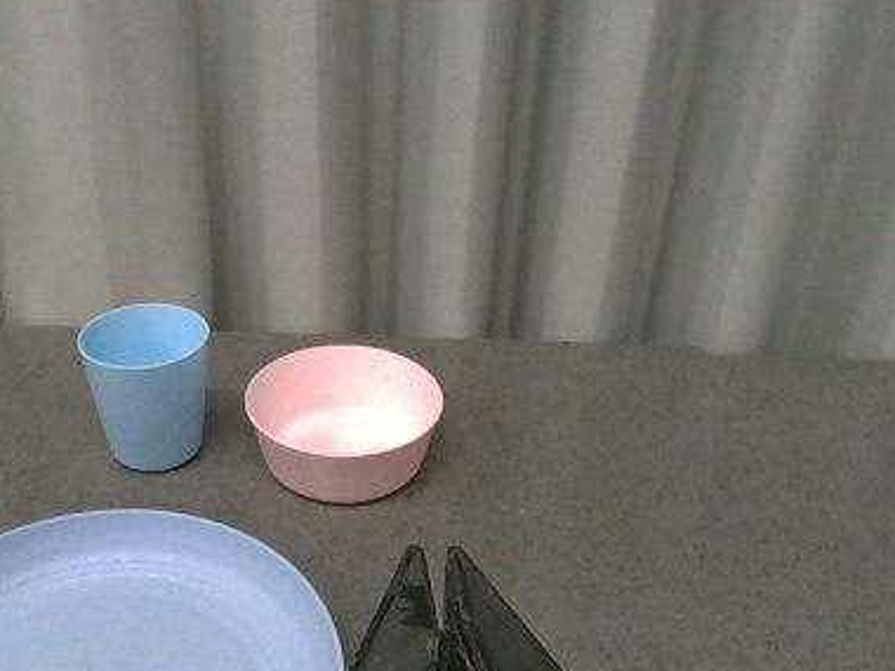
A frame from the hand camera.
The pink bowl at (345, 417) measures one hundred eleven millimetres across.
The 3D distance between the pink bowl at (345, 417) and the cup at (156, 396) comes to one hundred thirty-six millimetres.
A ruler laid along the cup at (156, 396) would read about one hundred four millimetres.
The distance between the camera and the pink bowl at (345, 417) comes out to six hundred twenty millimetres.
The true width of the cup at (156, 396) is sixty-seven millimetres.
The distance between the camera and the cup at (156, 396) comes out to five hundred forty millimetres.
